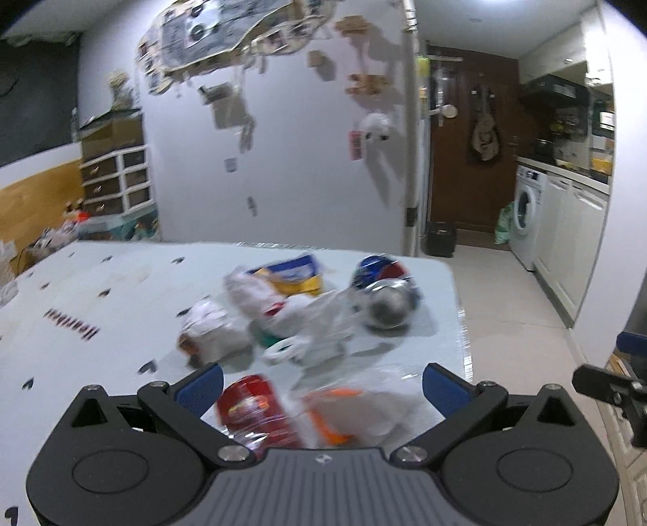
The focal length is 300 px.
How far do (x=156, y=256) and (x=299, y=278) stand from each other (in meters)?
0.415

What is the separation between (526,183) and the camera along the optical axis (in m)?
2.042

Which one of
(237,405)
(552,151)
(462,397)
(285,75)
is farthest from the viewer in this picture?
(552,151)

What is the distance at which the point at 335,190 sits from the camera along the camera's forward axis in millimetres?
1028

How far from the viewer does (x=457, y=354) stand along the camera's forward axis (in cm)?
30.8

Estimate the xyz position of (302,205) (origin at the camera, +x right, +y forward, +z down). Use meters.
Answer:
(-0.078, 1.091, -0.337)

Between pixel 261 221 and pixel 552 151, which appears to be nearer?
pixel 261 221

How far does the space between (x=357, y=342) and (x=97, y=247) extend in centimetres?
84.4

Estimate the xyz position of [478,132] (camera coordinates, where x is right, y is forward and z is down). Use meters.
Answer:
(1.514, 2.345, -1.596)

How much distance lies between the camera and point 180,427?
2.77 inches

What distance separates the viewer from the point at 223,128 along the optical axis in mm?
1011

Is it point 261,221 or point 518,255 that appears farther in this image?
point 518,255

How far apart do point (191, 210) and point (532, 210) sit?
2.410m

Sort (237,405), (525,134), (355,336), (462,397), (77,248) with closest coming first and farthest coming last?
1. (462,397)
2. (237,405)
3. (355,336)
4. (77,248)
5. (525,134)

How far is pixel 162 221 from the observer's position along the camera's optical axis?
4.301 ft

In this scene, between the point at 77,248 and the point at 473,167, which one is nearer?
the point at 77,248

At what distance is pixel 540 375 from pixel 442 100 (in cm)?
253.6

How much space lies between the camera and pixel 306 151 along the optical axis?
983 millimetres

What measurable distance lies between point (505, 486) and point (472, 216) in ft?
10.674

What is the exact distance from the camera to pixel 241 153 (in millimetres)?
1048

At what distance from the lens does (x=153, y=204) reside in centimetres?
124.9

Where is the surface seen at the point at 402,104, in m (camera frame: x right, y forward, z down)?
(0.257, 0.814, -0.619)

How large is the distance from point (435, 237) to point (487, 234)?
0.937m
